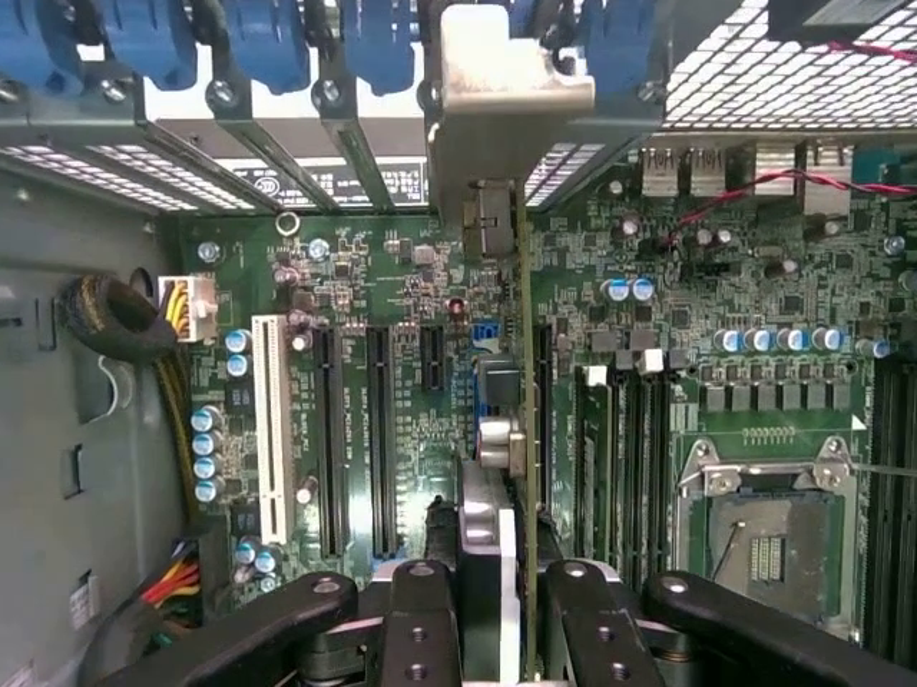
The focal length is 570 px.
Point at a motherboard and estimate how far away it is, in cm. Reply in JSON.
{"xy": [708, 349], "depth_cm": 22.5}
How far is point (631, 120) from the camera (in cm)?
11.1
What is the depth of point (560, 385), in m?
0.223
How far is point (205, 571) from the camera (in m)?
0.202
